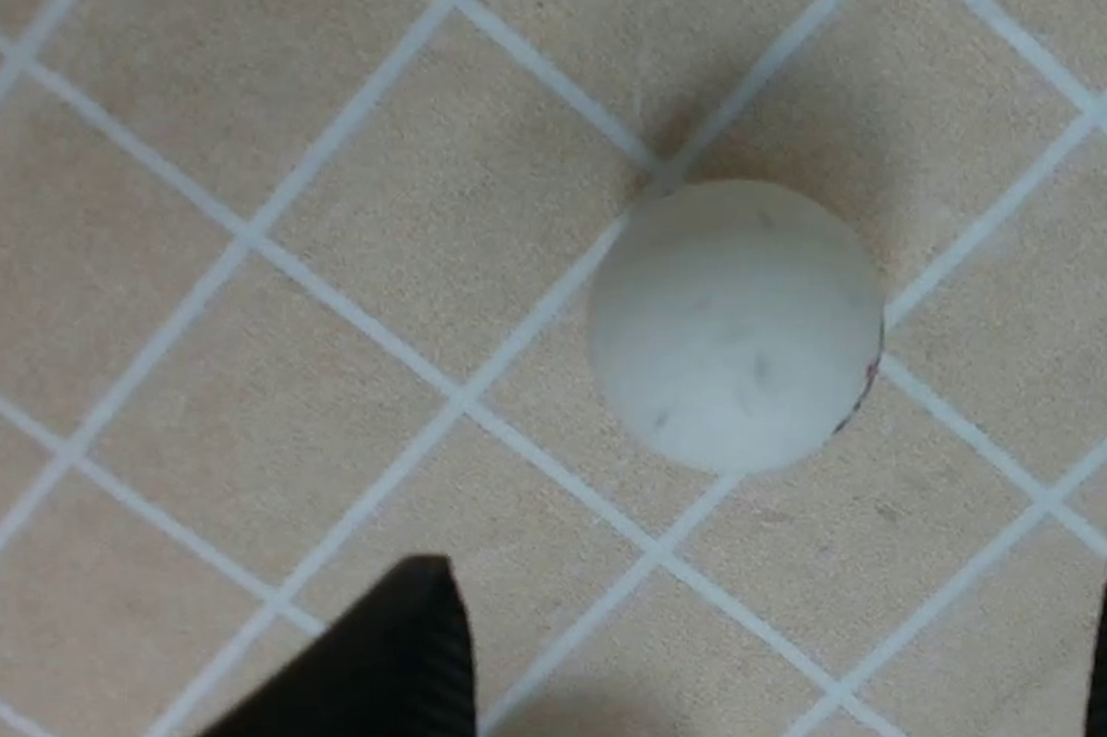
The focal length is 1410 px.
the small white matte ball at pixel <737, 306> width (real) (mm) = 37
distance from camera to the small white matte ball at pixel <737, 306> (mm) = 171
